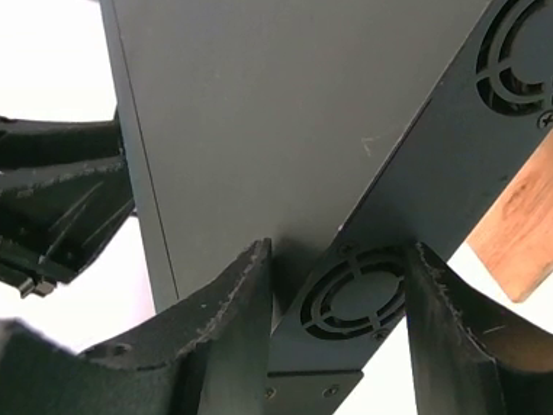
Prompt: So how far away from us is the spot at (367,22) in this picture? Answer in millimeters.
Response: 135 mm.

Prompt: how far is it the spot at (367,22) to the spot at (282,254)
Answer in millimeters.
Response: 64 mm.

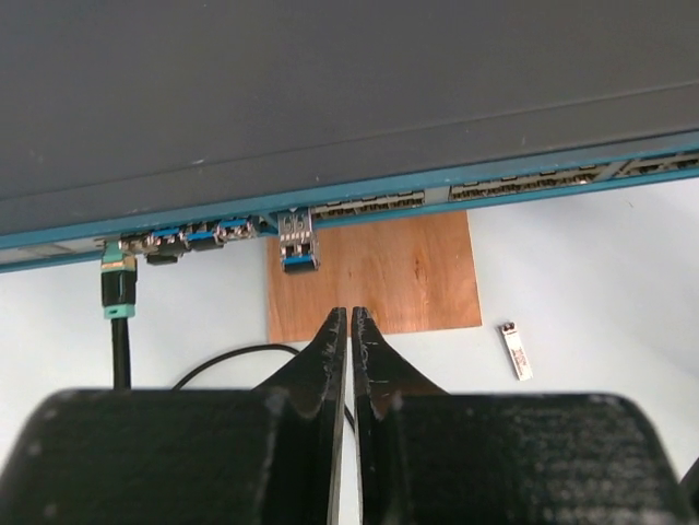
Prompt: So how far away from us is the spot at (538,152) in this picture? Answer in millimeters.
Response: 146 mm.

Prompt: how far is it the spot at (659,349) to the spot at (24,109)
Answer in millimeters.
Response: 524 mm.

